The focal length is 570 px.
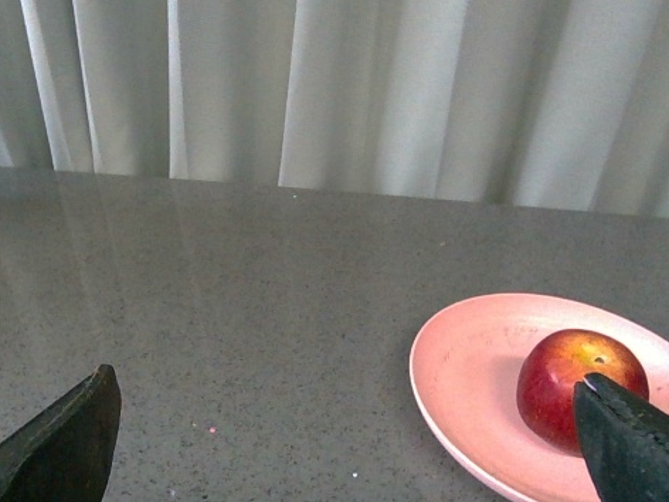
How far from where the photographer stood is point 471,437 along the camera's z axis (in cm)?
39.9

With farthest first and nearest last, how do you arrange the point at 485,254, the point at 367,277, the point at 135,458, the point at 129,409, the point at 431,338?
the point at 485,254 > the point at 367,277 > the point at 431,338 > the point at 129,409 > the point at 135,458

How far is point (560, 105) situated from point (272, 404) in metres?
0.497

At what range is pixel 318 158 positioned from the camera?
2.408ft

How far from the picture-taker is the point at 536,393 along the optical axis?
0.385 m

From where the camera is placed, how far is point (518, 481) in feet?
1.215

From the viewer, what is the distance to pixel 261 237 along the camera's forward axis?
649 mm

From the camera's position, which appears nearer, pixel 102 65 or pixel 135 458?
pixel 135 458

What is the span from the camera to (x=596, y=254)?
0.644 metres

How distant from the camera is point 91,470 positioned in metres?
0.085

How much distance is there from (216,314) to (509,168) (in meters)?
0.442

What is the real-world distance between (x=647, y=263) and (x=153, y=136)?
2.035 ft

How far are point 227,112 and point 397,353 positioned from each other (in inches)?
15.49

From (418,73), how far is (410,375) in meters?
0.398

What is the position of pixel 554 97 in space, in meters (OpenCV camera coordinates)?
(0.255, -0.179, 0.685)

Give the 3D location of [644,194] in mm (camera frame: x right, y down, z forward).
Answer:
(397, -71, 759)

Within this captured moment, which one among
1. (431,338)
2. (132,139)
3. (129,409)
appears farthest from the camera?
(132,139)

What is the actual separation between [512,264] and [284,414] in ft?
1.058

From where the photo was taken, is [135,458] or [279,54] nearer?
[135,458]

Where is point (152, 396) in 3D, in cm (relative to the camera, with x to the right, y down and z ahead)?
(-14.0, 11.1, 42.0)

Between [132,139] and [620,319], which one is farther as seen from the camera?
[132,139]

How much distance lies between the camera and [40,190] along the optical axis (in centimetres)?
74.2

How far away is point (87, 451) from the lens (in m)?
0.083
